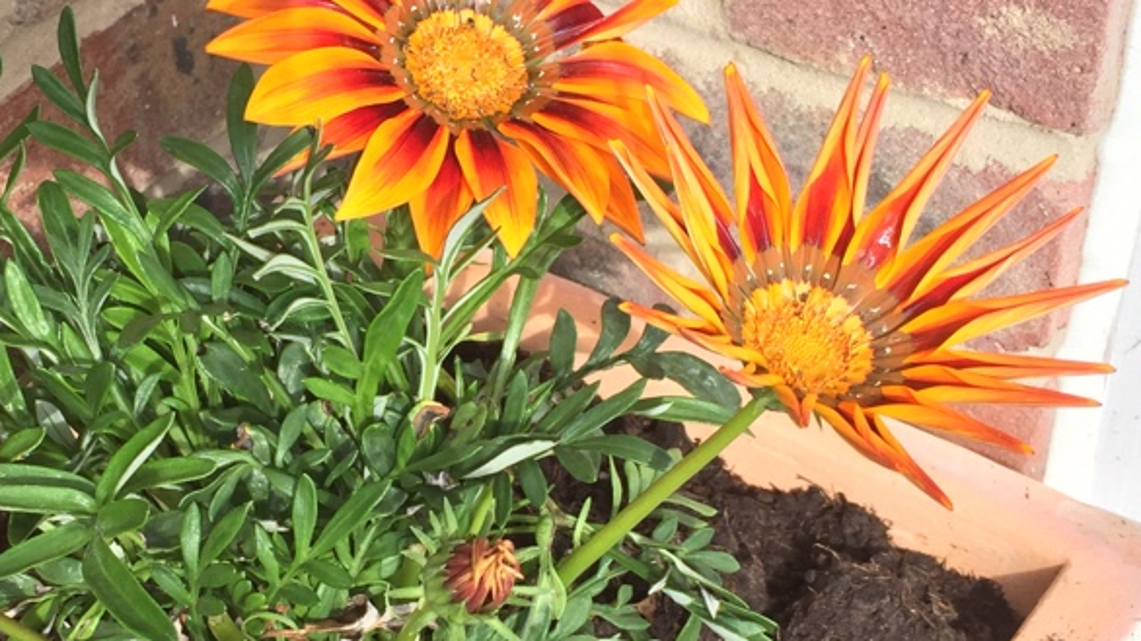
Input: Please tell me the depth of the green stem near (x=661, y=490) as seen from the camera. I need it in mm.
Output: 424
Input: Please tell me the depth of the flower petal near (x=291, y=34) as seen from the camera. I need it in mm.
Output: 427
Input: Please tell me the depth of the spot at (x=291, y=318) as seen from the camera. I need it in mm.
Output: 480
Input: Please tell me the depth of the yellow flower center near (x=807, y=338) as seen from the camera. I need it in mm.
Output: 405
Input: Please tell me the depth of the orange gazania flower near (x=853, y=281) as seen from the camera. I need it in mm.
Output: 429
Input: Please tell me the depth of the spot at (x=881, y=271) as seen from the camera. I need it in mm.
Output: 429
